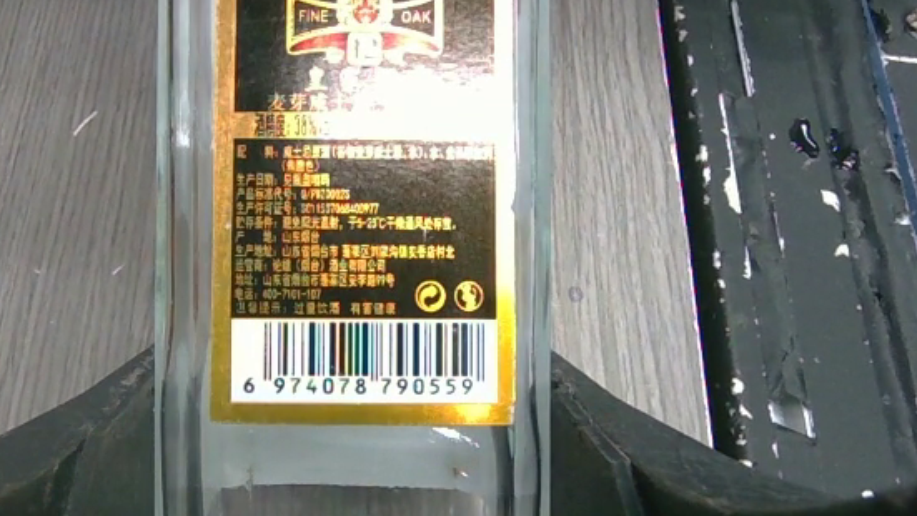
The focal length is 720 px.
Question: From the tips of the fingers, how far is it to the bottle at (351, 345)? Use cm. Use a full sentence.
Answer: The separation between the fingertips and the bottle at (351, 345) measures 4.7 centimeters.

